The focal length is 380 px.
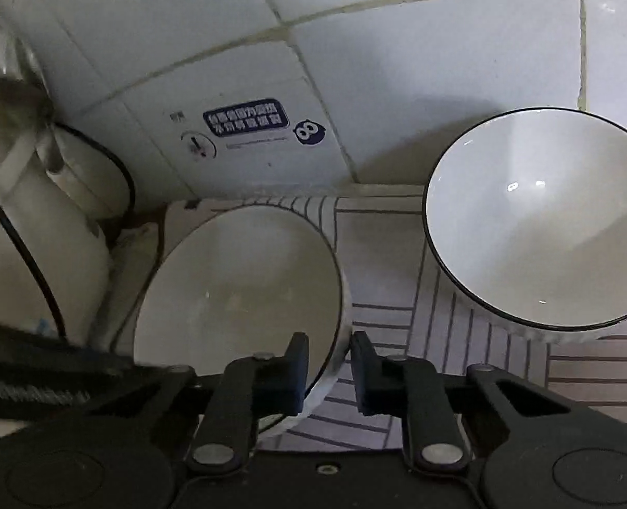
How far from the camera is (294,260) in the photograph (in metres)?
0.172

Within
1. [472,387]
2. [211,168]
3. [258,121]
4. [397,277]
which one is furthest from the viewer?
[211,168]

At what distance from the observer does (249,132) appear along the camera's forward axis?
0.842 ft

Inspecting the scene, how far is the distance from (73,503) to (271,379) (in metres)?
0.059

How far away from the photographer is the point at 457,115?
0.201m

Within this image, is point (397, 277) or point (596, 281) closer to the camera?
point (596, 281)

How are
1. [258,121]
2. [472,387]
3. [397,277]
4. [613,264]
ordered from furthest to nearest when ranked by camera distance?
[258,121]
[397,277]
[613,264]
[472,387]

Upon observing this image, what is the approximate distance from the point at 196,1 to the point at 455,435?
0.228m

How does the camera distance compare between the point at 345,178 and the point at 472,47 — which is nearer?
the point at 472,47

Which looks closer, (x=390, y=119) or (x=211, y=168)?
(x=390, y=119)

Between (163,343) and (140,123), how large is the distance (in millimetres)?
189

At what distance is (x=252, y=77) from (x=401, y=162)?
4.28 inches

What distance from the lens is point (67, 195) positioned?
0.293 meters

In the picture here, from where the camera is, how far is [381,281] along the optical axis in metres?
0.213

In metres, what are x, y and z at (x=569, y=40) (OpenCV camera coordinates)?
(0.124, -0.105, 0.137)

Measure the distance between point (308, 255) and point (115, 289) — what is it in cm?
22.4

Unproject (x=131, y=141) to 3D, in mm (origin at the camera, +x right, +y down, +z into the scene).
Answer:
(-155, -96, 294)

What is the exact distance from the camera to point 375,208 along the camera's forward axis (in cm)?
24.3

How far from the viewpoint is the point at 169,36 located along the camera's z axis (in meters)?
0.201

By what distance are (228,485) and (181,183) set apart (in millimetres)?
308

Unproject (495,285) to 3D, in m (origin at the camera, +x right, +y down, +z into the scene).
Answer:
(0.092, 0.016, 0.182)

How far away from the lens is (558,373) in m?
0.147

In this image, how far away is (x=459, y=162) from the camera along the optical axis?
17.3 centimetres
